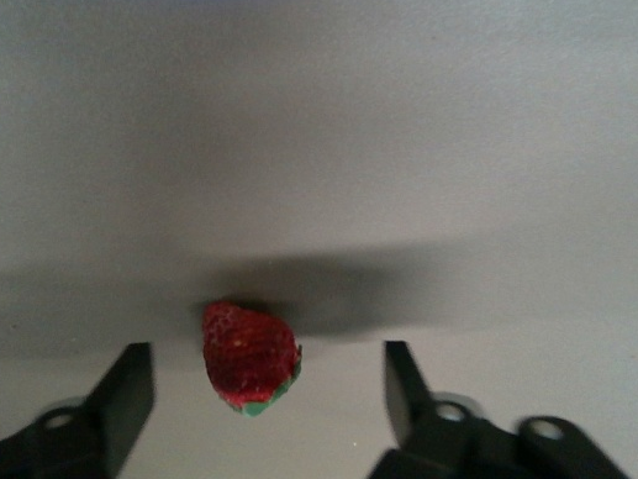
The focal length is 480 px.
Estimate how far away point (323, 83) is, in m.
0.133
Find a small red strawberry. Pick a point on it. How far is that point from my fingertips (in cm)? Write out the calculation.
Where the fingertips would meet: at (269, 358), depth ≈ 16.4 cm
Small red strawberry: at (252, 352), depth ≈ 15.0 cm
Ahead = object depth - fingertip depth = 15.0 - 16.4 = -1.4 cm
Right of the fingertips ≈ -0.4 cm
Down from the fingertips ≈ -0.7 cm
Distance = sqrt(ahead^2 + right^2 + down^2) = sqrt((-1.4)^2 + (-0.4)^2 + (-0.7)^2) = 1.6 cm
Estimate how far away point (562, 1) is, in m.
0.127
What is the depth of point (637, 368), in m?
0.194
